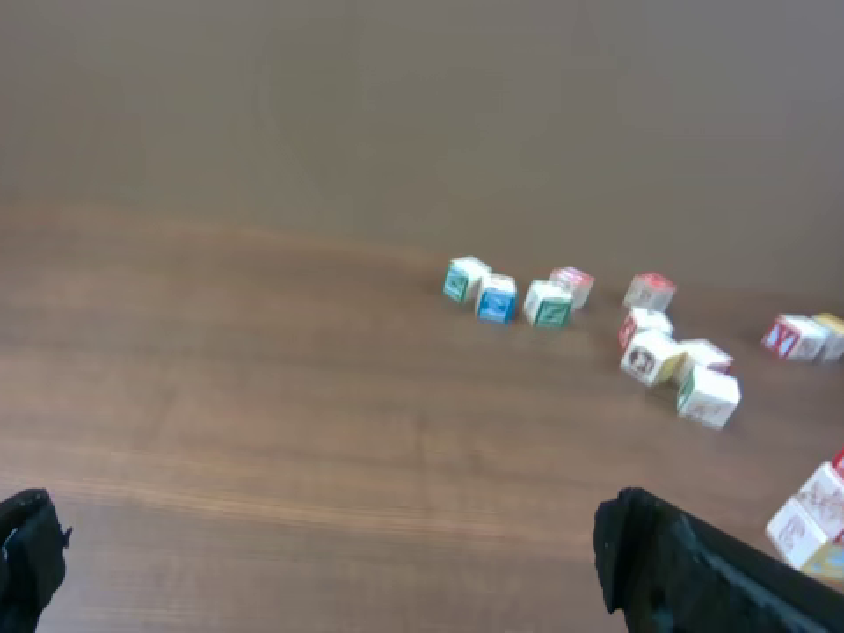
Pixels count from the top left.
(1) I'm curious how wide the plain-faced cube at (549, 305) is. Answer in centimeters.
Solution: 4.1 cm
